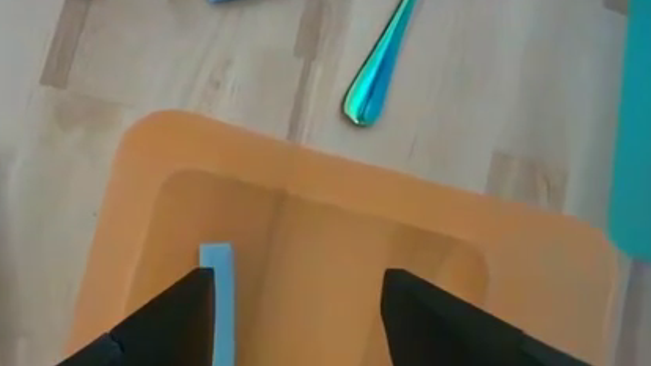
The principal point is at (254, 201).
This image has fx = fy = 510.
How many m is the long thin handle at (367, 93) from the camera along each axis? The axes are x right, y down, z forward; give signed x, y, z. 0.054, -0.052, 0.246
